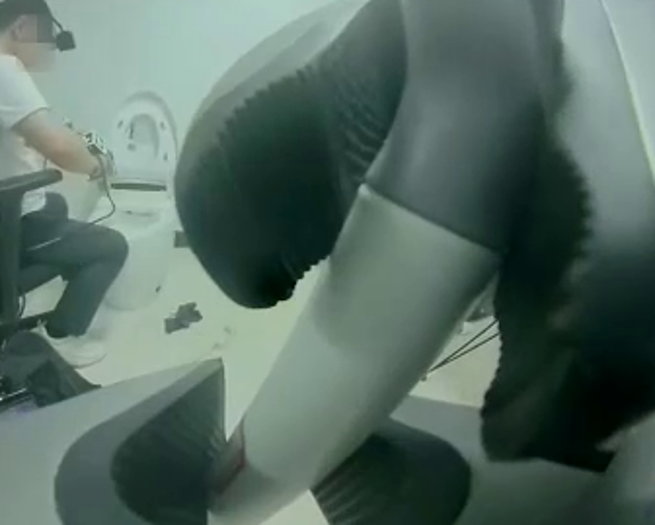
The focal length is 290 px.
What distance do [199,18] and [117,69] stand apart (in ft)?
1.930

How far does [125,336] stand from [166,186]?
772mm

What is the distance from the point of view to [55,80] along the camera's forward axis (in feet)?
3.365

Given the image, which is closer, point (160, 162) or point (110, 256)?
point (110, 256)

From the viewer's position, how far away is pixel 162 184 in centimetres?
130.2

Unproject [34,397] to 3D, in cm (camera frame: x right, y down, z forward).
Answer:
(-56.5, 31.1, 39.9)

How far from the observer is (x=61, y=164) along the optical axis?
1.817ft

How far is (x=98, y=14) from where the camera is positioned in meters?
0.972

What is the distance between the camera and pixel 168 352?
1050 mm

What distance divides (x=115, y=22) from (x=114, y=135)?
75.3 cm

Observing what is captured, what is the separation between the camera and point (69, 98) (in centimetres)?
111.3

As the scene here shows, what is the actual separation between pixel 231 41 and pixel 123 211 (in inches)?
47.33

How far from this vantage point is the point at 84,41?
1.009 metres

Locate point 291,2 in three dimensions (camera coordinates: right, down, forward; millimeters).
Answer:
(-144, -1619, 1415)

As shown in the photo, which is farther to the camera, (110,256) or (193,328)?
(193,328)

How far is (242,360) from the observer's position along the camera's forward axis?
113.1 cm

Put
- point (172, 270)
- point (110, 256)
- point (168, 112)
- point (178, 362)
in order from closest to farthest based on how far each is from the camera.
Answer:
1. point (110, 256)
2. point (178, 362)
3. point (168, 112)
4. point (172, 270)

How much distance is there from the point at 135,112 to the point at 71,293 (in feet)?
3.333

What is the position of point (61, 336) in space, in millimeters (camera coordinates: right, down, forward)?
(-879, 299, 749)

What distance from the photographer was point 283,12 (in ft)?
4.678

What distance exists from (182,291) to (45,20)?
1344 millimetres

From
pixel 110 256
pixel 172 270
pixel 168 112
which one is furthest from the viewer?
pixel 172 270

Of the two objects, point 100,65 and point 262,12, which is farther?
point 262,12
